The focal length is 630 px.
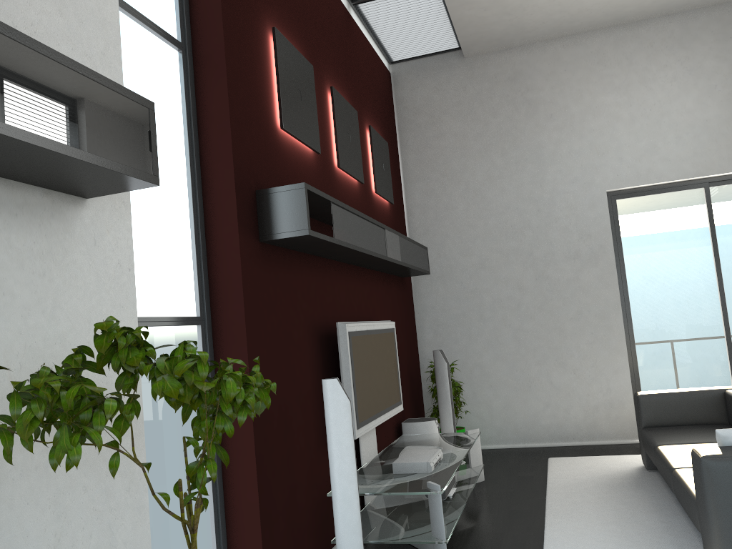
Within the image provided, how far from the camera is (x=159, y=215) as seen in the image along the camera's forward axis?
3086mm

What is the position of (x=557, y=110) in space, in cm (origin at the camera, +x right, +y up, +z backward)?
(215, 184, -709)

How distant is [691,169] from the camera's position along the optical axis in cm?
666

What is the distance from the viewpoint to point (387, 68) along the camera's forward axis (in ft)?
24.6

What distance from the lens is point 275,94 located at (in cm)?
411

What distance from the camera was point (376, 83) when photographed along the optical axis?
6.89 meters

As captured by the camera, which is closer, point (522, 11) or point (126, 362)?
point (126, 362)

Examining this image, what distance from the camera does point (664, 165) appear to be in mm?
6743

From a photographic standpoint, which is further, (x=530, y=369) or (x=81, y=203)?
(x=530, y=369)

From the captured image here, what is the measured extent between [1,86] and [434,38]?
6.18 metres

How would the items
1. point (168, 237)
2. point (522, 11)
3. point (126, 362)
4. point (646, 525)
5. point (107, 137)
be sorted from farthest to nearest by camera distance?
point (522, 11) > point (646, 525) > point (168, 237) > point (107, 137) > point (126, 362)

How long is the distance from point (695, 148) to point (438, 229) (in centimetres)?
283

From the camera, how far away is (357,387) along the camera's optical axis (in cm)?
441

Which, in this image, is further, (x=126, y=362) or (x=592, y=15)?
(x=592, y=15)

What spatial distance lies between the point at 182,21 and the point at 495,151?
451 centimetres

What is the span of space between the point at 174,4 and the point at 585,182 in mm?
4941

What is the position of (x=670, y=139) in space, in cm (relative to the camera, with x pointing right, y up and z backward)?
(324, 143, -674)

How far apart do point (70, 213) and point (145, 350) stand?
0.71 metres

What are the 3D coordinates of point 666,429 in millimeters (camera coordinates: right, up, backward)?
(2457, -1271, -5183)

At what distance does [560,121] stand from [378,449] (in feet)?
13.7

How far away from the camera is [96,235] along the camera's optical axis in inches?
91.2

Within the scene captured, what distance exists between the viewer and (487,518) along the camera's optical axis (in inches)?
180

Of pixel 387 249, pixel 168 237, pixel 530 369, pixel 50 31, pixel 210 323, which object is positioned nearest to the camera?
pixel 50 31
